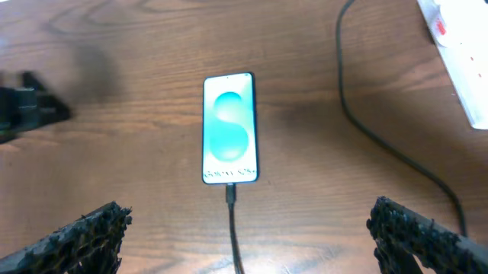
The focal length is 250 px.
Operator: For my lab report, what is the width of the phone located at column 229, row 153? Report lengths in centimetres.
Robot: 7.4
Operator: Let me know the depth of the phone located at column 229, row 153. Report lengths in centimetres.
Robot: 32.8
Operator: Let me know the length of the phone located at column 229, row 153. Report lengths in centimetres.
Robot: 15.5
